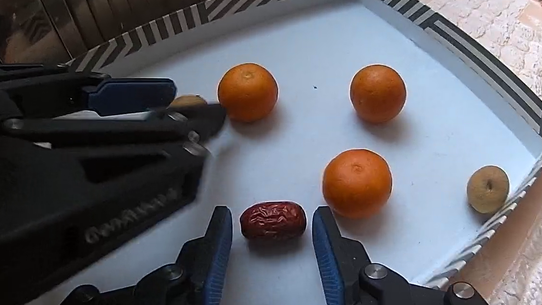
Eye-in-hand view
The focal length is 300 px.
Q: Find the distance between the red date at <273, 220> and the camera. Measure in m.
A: ~0.118m.
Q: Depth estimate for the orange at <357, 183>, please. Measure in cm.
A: ~11.9cm.
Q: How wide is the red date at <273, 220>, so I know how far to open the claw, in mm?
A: ~16mm.
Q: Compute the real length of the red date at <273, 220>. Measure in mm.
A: ~28mm.
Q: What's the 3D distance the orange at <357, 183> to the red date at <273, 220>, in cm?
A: ~3.8cm.
